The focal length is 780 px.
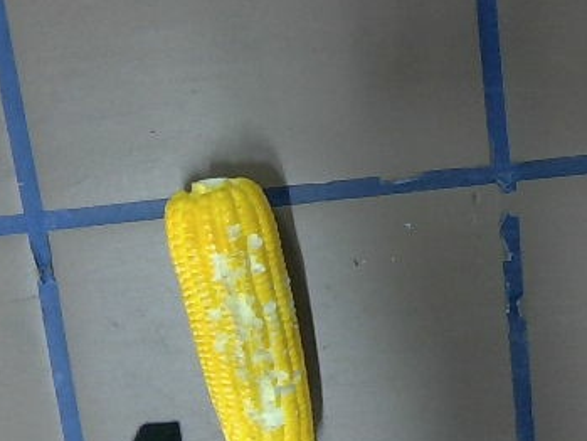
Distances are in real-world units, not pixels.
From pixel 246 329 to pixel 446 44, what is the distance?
6.61 inches

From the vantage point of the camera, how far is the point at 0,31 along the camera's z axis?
387mm

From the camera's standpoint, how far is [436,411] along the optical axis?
1.389ft

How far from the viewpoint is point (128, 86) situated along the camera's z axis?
15.38 inches

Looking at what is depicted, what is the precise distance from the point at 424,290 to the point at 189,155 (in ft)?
0.459

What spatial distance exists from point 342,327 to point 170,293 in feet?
0.298

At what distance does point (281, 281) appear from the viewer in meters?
0.376

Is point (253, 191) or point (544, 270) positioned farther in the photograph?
point (544, 270)

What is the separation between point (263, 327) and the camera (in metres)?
0.370

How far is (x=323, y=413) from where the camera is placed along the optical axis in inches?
16.82

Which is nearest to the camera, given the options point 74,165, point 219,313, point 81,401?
point 219,313

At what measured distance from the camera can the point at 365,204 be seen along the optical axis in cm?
39.9

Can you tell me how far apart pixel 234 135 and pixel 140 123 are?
1.86 inches

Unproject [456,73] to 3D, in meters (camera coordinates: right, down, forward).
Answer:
(0.081, -0.073, 0.380)

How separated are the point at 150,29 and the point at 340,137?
0.107m

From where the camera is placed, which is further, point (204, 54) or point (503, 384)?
point (503, 384)

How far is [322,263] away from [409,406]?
0.092 meters

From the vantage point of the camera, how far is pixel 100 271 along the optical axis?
414 mm

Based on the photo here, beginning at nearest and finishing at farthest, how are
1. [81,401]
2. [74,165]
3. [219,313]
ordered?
[219,313] → [74,165] → [81,401]

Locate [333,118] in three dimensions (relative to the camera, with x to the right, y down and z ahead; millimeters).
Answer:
(20, -51, 389)

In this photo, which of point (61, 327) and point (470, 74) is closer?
point (470, 74)

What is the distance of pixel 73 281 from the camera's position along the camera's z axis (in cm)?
41.6

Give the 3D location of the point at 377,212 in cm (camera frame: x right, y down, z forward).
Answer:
(4.3, -0.4, 39.9)
